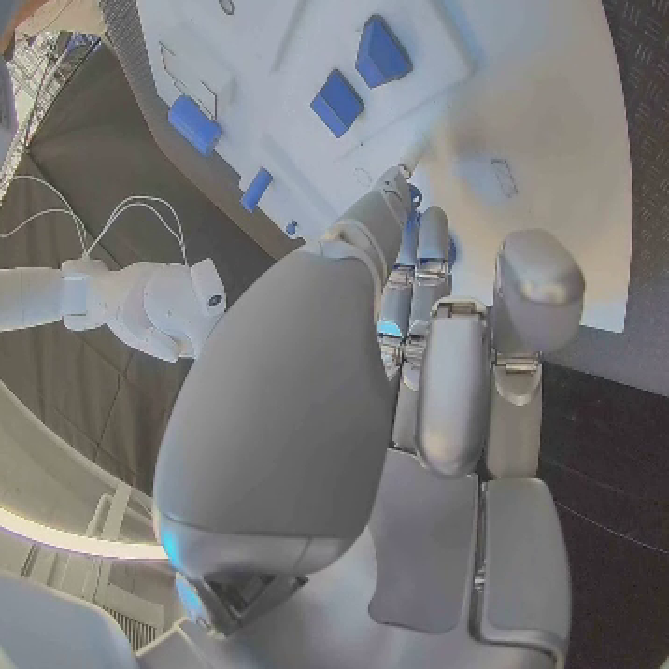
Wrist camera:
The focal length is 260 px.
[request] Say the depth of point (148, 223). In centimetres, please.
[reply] Approximately 95.4 centimetres.
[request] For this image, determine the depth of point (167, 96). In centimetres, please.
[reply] Approximately 23.3 centimetres.
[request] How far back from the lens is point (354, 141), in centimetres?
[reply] Approximately 14.1 centimetres.
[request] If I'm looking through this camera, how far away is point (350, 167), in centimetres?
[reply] Approximately 16.8 centimetres.
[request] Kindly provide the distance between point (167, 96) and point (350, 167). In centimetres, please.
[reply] Approximately 28.9 centimetres.
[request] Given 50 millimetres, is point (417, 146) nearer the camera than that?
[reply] No.
